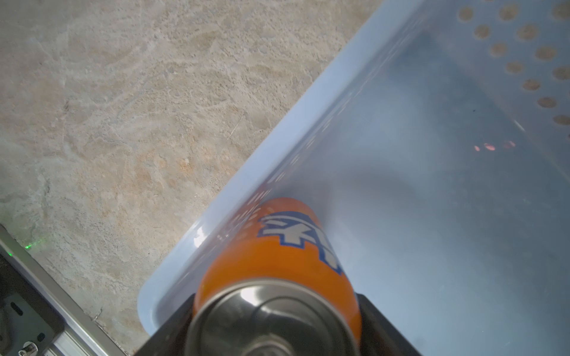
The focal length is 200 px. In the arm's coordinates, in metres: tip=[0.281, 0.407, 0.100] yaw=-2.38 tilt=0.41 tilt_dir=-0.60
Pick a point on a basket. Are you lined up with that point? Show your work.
Basket: at (278, 147)
Where the gripper would land: (286, 244)
Offset right in the image: about 0.001 m
Offset up in the image: about 0.067 m
Image right, in the arm's axes = (cos(yaw), sin(yaw)) = (cos(-2.38), sin(-2.38)) = (-0.724, -0.690)
Image up, in the arm's axes = (-sin(yaw), cos(yaw)) = (0.690, -0.724)
Move = offset right * image right + offset up * image up = 0.001 * (-0.724, -0.690) + 0.067 * (0.690, -0.724) = (0.046, -0.049) m
Goal = tip + move = (0.281, 0.407) + (0.046, -0.049) = (0.327, 0.358) m
Distance to move = sqrt(0.046^2 + (-0.049)^2) = 0.067 m
Lined up (within 0.02 m)? 0.067 >= 0.02, so no
